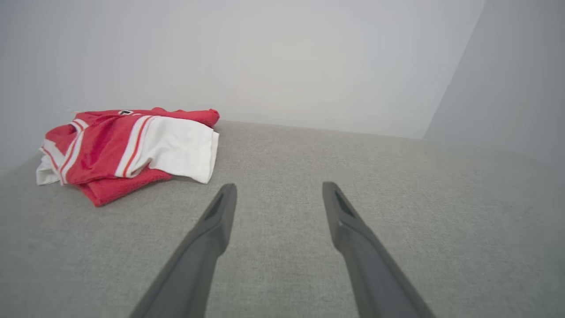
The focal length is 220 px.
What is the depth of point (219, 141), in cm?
37.3
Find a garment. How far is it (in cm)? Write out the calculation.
Position in the image: (127, 147)
Endpoints: (41, 161), (216, 152)
Size in the image = √((216 − 41)² + (161 − 152)²) = 175 px
Physical size ≈ 22.8 cm
Depth = focal length × physical size / size in the image = 220 × 22.8 / 175 = 28.7 cm
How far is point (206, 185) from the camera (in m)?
0.272
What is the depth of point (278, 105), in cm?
66.1
